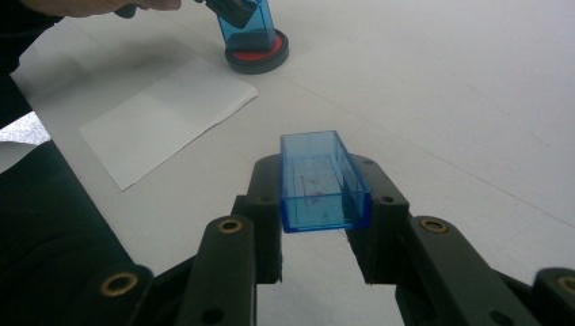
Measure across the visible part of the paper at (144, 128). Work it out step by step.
True size ≈ 14.6 cm
Edge pixels: (100, 160), (224, 72)
Size in pixels = sqrt((224 - 100)^2 + (160 - 72)^2) = 152 px
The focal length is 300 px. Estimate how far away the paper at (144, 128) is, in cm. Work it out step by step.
Distance from the camera = focal length * true size / size in pixels = 300 * 14.6 / 152 = 28.8 cm
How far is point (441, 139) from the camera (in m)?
0.226
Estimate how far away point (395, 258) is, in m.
0.077
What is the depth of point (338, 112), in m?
0.257
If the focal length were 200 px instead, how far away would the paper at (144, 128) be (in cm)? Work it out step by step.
Distance from the camera = focal length * true size / size in pixels = 200 * 14.6 / 152 = 19.2 cm
